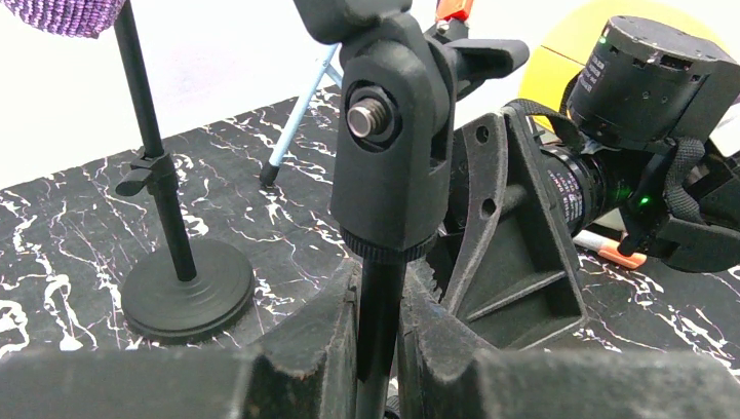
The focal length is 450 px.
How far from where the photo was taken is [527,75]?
0.509m

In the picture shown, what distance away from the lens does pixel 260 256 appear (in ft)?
1.471

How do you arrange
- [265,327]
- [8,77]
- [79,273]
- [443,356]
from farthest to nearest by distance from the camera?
1. [8,77]
2. [79,273]
3. [265,327]
4. [443,356]

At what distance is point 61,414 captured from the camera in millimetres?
31

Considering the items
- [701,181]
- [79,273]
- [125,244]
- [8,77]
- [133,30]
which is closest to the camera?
[701,181]

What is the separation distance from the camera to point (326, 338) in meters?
0.082

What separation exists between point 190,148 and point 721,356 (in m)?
0.629

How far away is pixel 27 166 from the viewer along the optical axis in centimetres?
51.9

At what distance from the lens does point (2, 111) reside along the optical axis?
485mm

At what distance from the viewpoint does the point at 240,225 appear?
1.576 feet

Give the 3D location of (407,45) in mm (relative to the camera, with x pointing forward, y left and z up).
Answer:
(75, -6, 28)

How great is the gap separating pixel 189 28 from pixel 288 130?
0.213 m

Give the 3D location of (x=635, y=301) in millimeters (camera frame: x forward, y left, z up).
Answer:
(437, -270, -93)

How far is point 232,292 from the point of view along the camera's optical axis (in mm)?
390

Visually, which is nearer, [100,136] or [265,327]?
[265,327]

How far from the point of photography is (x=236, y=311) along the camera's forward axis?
0.381 m

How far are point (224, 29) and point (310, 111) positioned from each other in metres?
0.162

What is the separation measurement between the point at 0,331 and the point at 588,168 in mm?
450

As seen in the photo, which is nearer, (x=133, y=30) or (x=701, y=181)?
(x=701, y=181)

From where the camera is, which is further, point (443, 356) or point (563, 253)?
point (563, 253)

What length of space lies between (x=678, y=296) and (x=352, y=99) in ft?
1.654

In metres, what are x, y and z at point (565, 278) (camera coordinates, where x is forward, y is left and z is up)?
(0.186, -0.084, -0.030)

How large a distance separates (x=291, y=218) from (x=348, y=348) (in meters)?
0.413
